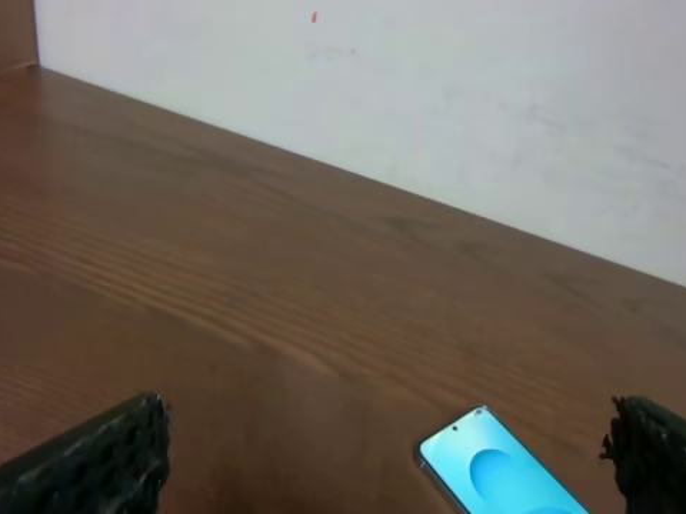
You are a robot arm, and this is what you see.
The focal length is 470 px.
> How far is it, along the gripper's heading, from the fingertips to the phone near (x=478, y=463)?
approximately 5.1in
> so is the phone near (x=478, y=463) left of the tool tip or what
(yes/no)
no
